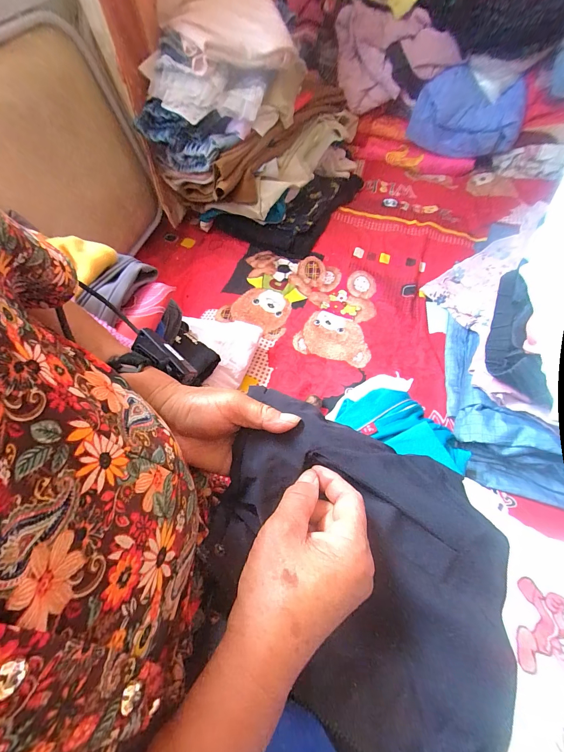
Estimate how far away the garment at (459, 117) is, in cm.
78.9
